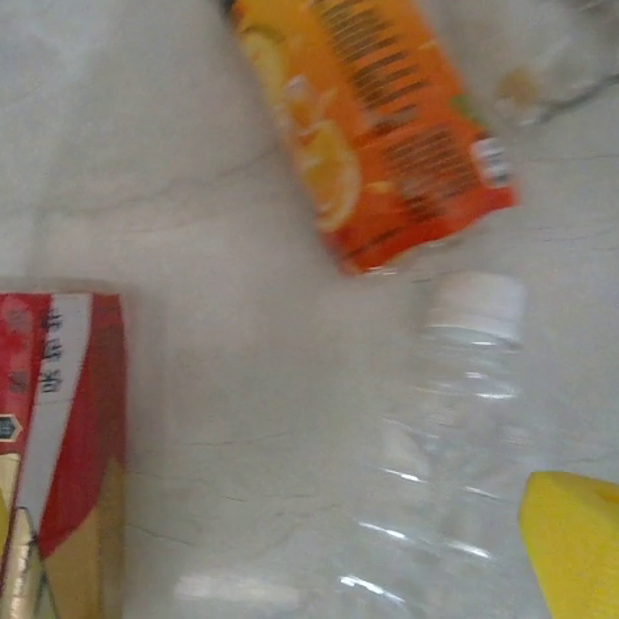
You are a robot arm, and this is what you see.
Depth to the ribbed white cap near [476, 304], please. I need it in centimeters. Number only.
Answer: 17.2
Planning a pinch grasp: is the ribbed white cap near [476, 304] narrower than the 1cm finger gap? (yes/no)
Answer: no
